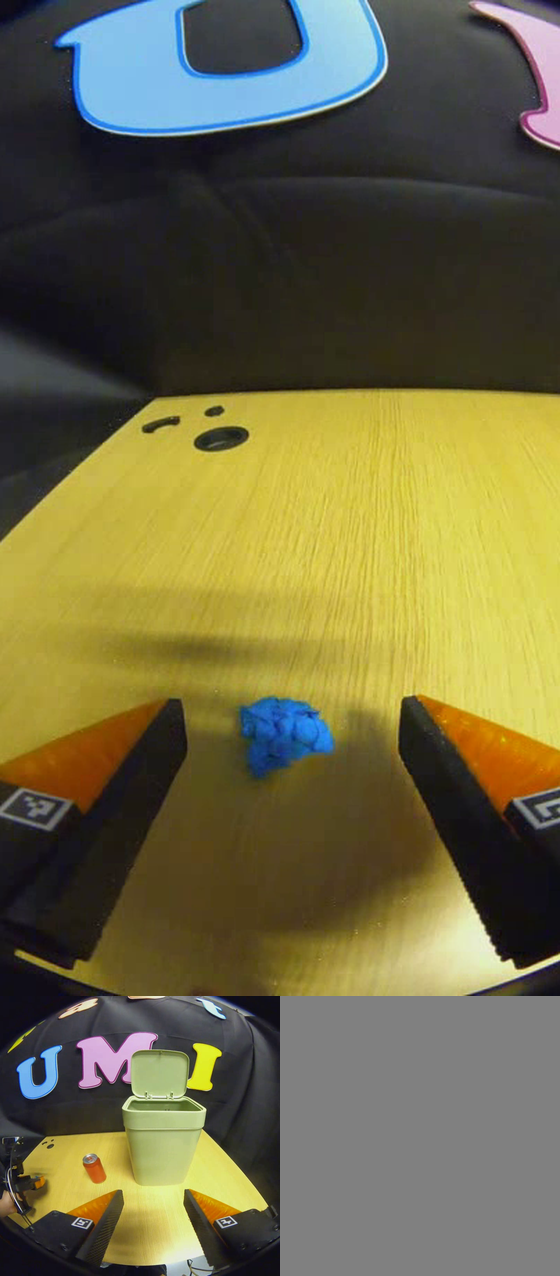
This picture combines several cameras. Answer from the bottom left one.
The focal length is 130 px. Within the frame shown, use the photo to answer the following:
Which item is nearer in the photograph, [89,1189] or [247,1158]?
[89,1189]

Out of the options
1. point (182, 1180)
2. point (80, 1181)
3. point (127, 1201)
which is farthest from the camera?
point (80, 1181)

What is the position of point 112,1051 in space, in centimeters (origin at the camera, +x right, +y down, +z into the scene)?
(-12.8, -39.9, 40.3)

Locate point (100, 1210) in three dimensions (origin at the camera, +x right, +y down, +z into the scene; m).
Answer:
(-0.040, 0.078, 0.094)

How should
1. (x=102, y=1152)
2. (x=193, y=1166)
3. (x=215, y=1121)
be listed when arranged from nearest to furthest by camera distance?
(x=193, y=1166) → (x=102, y=1152) → (x=215, y=1121)

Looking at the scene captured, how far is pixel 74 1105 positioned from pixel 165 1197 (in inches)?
24.47

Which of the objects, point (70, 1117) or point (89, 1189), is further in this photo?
point (70, 1117)

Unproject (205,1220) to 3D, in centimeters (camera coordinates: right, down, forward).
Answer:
(5.2, 7.8, 6.9)

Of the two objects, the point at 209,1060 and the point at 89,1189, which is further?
the point at 209,1060

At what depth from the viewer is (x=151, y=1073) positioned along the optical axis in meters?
0.367

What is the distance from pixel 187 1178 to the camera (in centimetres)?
40.9

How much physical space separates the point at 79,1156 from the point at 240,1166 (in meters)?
1.029

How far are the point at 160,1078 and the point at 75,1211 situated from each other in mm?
437

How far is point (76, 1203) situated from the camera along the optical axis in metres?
0.327

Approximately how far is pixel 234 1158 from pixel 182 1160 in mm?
681

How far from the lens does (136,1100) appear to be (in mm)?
404

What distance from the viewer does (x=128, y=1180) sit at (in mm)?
425

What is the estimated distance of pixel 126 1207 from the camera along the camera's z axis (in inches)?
12.84

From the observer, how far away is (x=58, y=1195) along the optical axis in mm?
345

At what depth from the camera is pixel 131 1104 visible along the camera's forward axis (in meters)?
0.385

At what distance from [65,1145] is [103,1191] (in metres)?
0.443

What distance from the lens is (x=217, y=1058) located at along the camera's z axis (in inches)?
16.23

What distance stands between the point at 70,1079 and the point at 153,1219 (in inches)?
27.51
